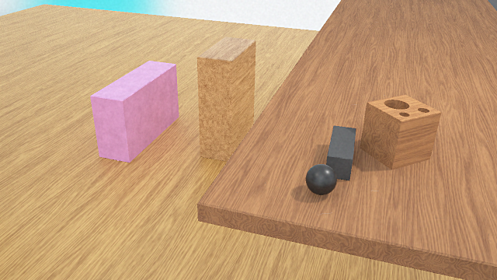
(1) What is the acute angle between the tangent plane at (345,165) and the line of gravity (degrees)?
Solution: 0
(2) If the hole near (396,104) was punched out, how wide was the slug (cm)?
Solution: 3.6
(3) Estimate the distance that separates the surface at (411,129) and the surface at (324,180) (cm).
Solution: 15.9
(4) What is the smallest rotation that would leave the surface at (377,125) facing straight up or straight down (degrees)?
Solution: 90
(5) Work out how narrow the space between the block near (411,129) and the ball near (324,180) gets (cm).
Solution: 10.6
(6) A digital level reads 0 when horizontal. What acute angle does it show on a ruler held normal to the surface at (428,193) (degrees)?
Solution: 90
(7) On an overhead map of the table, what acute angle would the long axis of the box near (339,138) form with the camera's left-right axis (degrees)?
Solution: 76
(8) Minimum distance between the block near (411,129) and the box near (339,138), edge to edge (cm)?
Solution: 1.0
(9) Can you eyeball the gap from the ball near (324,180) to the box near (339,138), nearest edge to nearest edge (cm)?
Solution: 1.9
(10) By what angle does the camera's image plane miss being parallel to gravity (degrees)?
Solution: 28
